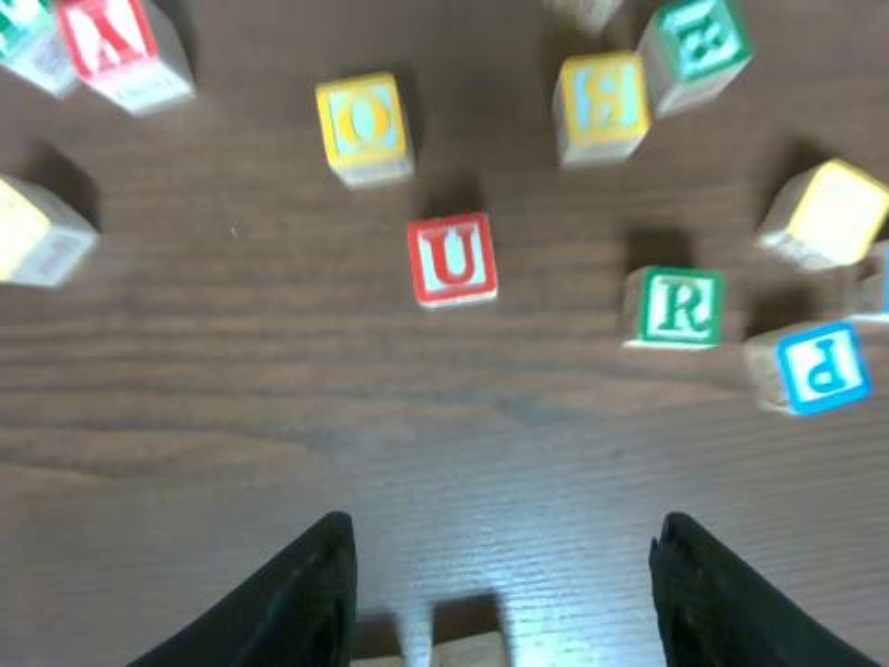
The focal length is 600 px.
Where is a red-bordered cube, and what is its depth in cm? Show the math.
Position in the image: (452, 260)
Opposite edges: (446, 217), (459, 305)
Size in pixels = sqrt((459 - 446)**2 + (305 - 217)**2) = 89 px
Actual size ~ 3.2 cm
Depth = focal length * actual size / size in pixels = 600 * 3.2 / 89 = 21.6 cm
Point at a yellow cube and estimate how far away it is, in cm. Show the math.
Position in the image: (362, 117)
Opposite edges: (325, 138), (405, 123)
Size in pixels = sqrt((405 - 325)**2 + (138 - 123)**2) = 81 px
Actual size ~ 3.0 cm
Depth = focal length * actual size / size in pixels = 600 * 3.0 / 81 = 22.2 cm
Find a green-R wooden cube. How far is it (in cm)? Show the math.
Position in the image: (671, 295)
Opposite edges: (625, 305), (721, 312)
Size in pixels = sqrt((721 - 625)**2 + (312 - 305)**2) = 96 px
Actual size ~ 3.5 cm
Depth = focal length * actual size / size in pixels = 600 * 3.5 / 96 = 21.9 cm
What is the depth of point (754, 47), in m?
0.25
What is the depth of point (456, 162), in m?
0.25
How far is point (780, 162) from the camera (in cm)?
25.3
